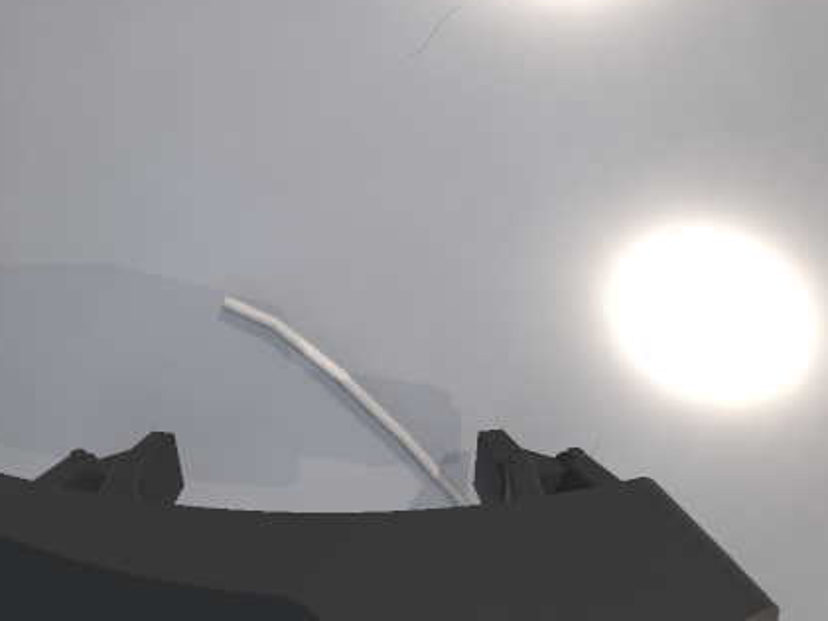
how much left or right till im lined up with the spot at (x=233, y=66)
0.026m to the left
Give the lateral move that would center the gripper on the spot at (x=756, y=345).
0.160m to the right
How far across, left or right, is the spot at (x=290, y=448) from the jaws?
0.011m to the left
